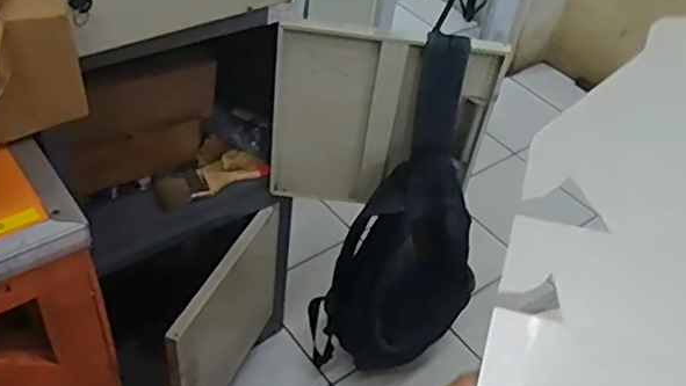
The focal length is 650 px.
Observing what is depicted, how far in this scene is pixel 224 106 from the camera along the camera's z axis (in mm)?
1034

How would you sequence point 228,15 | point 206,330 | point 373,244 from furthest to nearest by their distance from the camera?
point 373,244 > point 206,330 > point 228,15

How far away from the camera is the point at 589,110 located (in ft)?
1.290

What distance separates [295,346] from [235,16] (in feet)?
2.375

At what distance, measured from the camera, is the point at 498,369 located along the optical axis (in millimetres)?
393

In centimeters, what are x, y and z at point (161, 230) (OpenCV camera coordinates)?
(-27.5, 5.6, 99.1)

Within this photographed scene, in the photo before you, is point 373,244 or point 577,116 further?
point 373,244

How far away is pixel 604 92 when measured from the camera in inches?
15.27

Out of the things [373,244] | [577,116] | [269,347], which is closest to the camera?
[577,116]

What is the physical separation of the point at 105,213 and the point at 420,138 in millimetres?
490

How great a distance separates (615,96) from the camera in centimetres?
38.8

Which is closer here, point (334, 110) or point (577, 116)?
point (577, 116)

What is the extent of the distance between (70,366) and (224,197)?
1.730ft

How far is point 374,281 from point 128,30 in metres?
0.560

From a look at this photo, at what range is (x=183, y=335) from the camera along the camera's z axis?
0.900 metres

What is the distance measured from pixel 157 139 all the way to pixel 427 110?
428 millimetres

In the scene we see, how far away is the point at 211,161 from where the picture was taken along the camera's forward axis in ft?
3.574

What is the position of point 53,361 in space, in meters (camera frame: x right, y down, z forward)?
(-0.224, 0.131, 0.505)

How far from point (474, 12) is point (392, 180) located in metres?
1.274

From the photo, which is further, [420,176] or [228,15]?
[420,176]

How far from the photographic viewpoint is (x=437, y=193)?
99.6 cm

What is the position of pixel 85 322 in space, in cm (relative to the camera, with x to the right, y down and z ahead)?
(-19.9, 10.0, 50.3)

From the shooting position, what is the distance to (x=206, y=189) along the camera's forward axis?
1.017m
